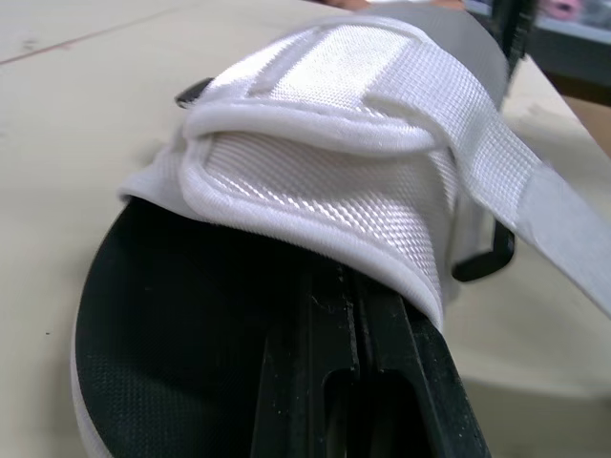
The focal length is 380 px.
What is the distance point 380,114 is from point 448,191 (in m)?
0.024

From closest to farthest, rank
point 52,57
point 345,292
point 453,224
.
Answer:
point 345,292 < point 453,224 < point 52,57

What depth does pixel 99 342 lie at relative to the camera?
8.8 centimetres

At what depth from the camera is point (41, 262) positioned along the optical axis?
13.3cm

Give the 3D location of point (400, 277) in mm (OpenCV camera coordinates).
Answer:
(16, 8, 64)

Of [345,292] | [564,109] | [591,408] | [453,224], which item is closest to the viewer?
[345,292]

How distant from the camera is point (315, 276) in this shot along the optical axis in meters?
0.067

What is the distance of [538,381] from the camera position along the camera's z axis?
0.128 meters

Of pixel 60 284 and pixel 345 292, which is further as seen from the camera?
pixel 60 284

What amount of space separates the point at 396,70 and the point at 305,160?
0.032m

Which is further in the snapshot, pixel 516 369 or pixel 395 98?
pixel 516 369

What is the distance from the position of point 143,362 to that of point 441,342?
66 millimetres

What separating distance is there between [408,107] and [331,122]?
17 millimetres

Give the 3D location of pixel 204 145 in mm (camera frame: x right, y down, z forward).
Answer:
(-20, -16, 73)

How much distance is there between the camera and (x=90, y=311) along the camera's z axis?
0.303 feet

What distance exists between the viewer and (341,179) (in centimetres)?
6.8

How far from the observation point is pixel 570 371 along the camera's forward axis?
13.3 centimetres

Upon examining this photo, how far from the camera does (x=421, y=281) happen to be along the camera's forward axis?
0.066 meters

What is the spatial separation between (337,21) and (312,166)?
54mm

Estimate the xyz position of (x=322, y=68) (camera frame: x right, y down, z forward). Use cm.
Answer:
(0.3, -3.5, 8.0)

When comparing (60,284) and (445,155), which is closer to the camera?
(445,155)

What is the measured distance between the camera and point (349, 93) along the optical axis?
73mm
